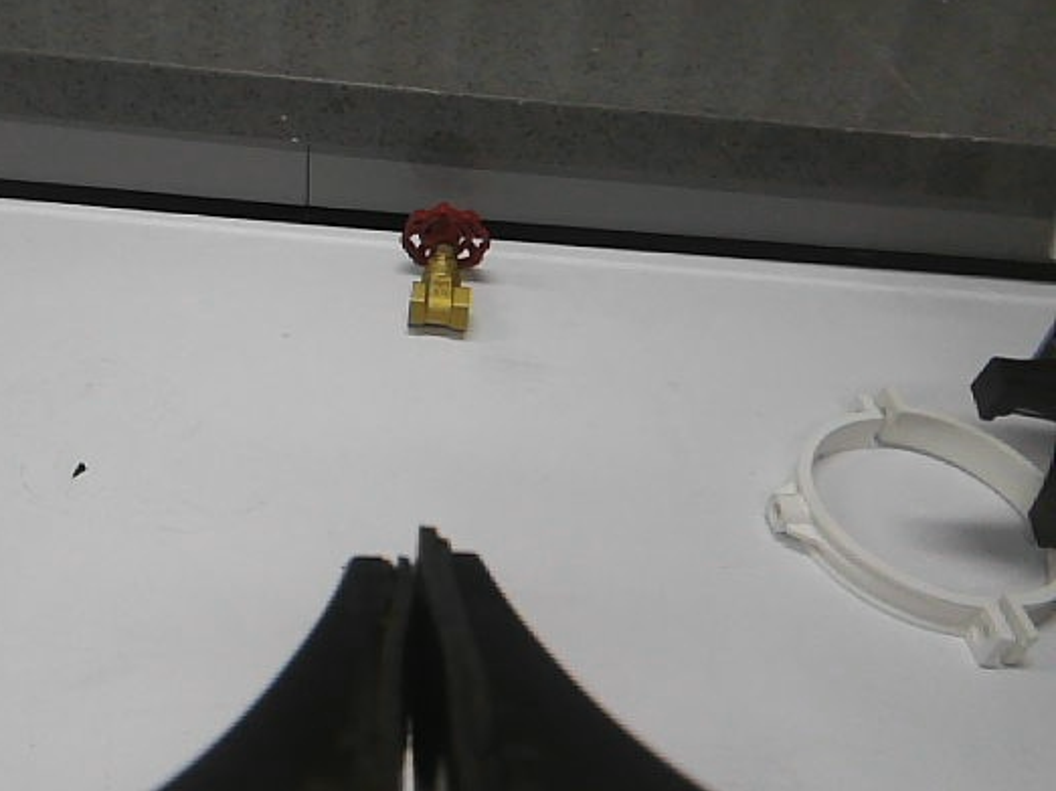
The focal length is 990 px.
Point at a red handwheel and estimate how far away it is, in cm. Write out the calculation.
Pixel: (433, 225)
Opposite edges: (404, 231), (488, 238)
Span in pixels = √((488 − 404)² + (238 − 231)²) = 84 px
True span ≈ 5.0 cm
Depth = focal length × true span ÷ span in pixels = 990 × 5.0 ÷ 84 = 58.9 cm
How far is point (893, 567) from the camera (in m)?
0.43
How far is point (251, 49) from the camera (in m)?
0.57
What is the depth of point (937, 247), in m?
0.63
